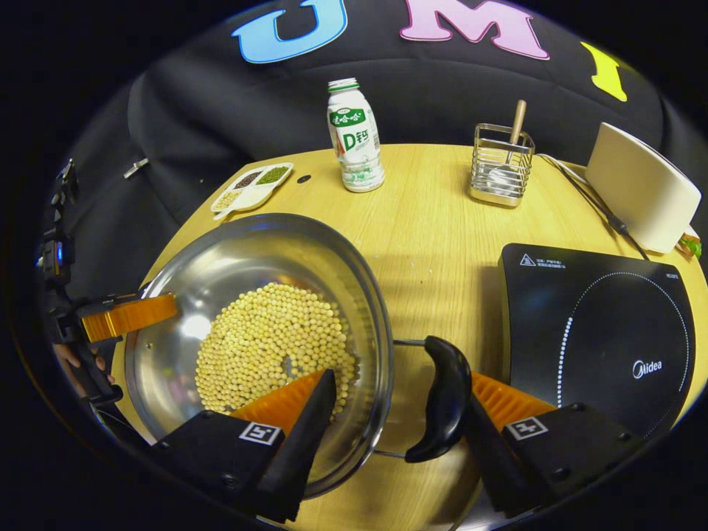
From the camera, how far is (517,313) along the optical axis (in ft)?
0.41

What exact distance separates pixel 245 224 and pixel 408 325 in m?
0.18

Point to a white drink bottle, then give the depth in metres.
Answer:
(355, 125), 0.255 metres

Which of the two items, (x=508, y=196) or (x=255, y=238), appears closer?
(x=255, y=238)

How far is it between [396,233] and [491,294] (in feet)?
0.44

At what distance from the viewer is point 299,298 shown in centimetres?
21.2

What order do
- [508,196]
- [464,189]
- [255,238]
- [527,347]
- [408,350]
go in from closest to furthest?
[527,347], [408,350], [255,238], [508,196], [464,189]

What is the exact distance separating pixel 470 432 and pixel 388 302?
149 mm

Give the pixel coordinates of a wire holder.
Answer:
(502, 166)

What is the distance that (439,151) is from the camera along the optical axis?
402mm

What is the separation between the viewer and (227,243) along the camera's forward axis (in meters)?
0.22

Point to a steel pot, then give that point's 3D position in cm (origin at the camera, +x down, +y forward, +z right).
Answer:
(224, 273), at (0.8, 22.8, -14.1)

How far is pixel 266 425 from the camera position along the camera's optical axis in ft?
0.24

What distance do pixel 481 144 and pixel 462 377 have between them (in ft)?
0.90

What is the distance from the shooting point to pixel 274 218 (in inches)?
7.81

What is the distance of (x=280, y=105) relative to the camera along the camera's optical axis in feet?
1.63

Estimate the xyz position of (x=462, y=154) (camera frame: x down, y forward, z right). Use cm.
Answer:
(-25.1, 37.9, 20.2)

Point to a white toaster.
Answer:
[641, 188]

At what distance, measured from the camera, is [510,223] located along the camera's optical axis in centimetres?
24.1

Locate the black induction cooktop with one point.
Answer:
(593,332)

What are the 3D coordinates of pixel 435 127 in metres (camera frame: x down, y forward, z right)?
(-0.410, 0.485, 0.193)

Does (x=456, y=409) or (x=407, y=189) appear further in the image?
(x=407, y=189)
